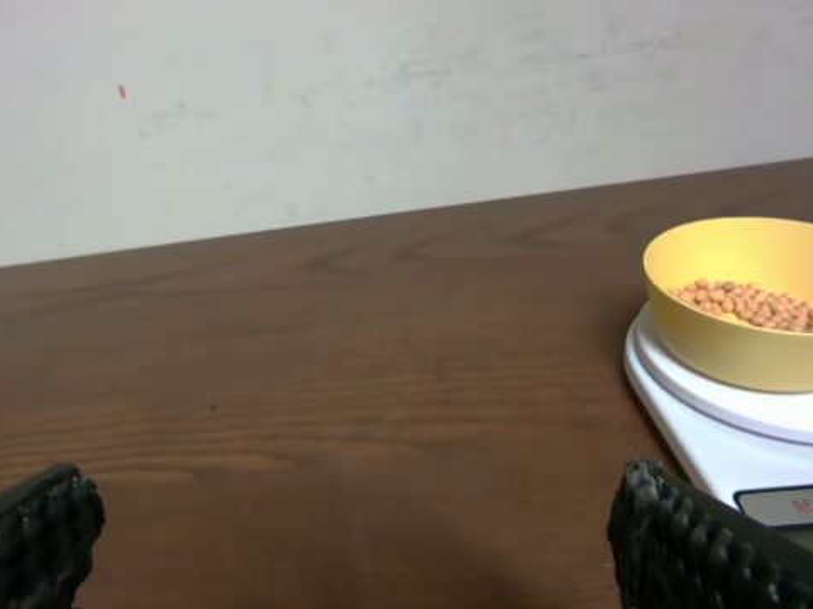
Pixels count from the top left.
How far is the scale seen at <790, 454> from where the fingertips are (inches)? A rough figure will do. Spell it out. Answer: Ten inches
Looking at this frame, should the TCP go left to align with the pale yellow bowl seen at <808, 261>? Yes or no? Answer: No
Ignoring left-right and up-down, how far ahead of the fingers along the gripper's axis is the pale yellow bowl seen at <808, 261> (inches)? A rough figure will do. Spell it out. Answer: Nine inches
